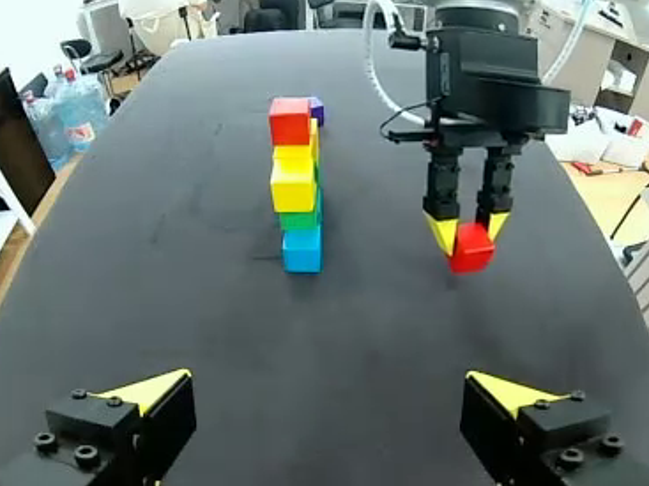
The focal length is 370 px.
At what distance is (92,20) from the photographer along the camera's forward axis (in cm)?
215.6

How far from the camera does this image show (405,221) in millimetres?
367

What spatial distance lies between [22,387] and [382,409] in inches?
12.67

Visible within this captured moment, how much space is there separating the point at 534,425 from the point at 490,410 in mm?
22

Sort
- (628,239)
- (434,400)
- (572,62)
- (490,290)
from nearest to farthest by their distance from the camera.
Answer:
1. (434,400)
2. (490,290)
3. (628,239)
4. (572,62)

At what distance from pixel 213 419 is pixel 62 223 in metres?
0.31

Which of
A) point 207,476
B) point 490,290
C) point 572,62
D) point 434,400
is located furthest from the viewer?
point 572,62

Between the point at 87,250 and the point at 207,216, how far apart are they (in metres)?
0.14

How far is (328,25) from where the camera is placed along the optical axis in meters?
2.19

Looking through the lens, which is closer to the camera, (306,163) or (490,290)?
(306,163)

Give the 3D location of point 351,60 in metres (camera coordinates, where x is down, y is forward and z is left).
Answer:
(-0.341, 0.639, -0.049)

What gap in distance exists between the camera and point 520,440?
0.07m

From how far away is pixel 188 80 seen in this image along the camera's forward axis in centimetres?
61.0

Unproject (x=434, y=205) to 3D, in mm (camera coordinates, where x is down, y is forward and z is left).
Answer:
(-29, 279, -85)

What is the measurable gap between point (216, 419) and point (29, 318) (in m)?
0.23

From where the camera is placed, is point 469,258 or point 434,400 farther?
point 469,258

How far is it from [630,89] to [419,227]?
2.42 m

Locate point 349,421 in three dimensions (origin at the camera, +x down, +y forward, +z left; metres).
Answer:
(0.127, 0.243, -0.017)

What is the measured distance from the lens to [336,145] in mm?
453

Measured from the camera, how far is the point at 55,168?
1.72 metres

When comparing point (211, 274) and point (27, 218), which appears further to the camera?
point (27, 218)

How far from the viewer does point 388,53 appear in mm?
665

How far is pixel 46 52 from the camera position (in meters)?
1.78
